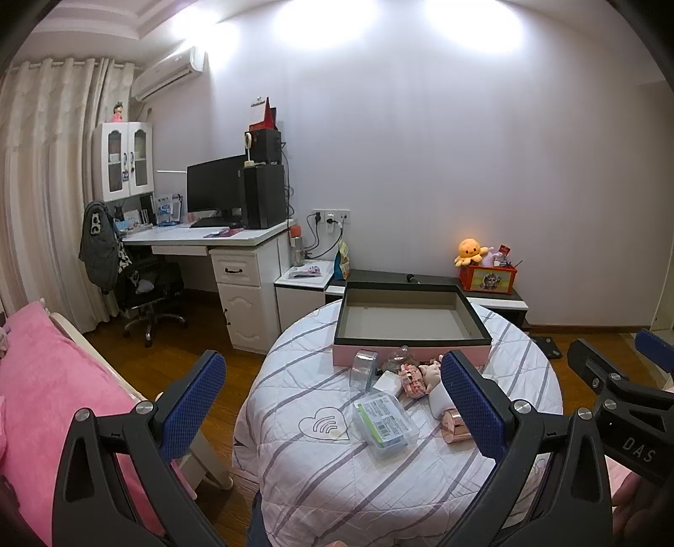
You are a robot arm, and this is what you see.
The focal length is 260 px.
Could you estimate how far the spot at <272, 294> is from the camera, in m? Approx. 1.467 meters.
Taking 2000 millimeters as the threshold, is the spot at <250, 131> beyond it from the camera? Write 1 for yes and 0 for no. 0
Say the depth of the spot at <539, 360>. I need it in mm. Approx. 374 millimeters.
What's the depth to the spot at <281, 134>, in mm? Approx. 1514 millimeters.
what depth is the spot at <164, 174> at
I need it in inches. Approx. 73.7 inches.
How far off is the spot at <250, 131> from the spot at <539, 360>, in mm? Approx. 1603 millimeters.
